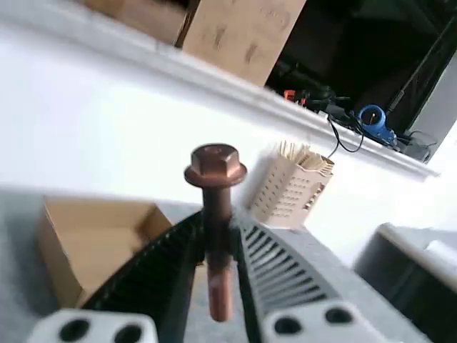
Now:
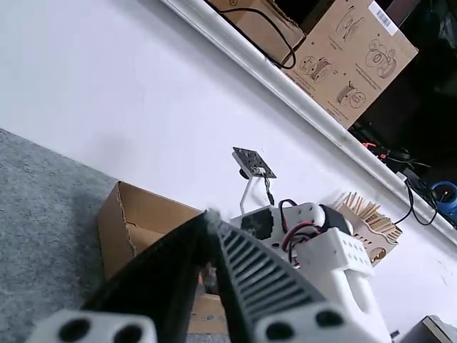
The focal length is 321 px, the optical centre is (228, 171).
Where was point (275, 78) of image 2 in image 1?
[172, 61]
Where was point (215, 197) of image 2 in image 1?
[156, 182]
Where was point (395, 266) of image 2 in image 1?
[340, 193]
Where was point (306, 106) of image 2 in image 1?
[213, 78]
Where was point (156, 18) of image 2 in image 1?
[35, 33]
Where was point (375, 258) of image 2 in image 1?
[316, 192]
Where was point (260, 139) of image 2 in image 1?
[181, 119]
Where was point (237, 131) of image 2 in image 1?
[155, 117]
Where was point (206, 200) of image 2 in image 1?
[148, 187]
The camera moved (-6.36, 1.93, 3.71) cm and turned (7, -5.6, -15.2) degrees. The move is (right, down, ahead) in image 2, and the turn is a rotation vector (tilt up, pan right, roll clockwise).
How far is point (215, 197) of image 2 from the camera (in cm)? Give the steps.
Match in image 1: (156, 182)
Lens distortion: small
Corrected for the turn = (156, 182) rotated by (-7, 5.6, 15.2) degrees = (182, 206)
Shift in x = 182 - 215 = -33 px
Pixels from centre = 182 - 228 = -46 px
Depth = (focal length × move right - pixels from centre × move ahead) / shift = (321 × (-6.36) - (-46) × 3.71) / (-33) = (-2041.56 - (-170.66)) / (-33) = -1870.9 / (-33) = 56.7 cm
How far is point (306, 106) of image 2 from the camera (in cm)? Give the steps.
Match in image 1: (213, 78)
Lens distortion: small
Corrected for the turn = (213, 78) rotated by (-7, 5.6, 15.2) degrees = (263, 122)
Shift in x = 263 - 306 = -43 px
Pixels from centre = 263 - 228 = 35 px
Depth = (focal length × move right - pixels from centre × move ahead) / shift = (321 × (-6.36) - 35 × 3.71) / (-43) = (-2041.56 - 129.85) / (-43) = -2171.41 / (-43) = 50.5 cm
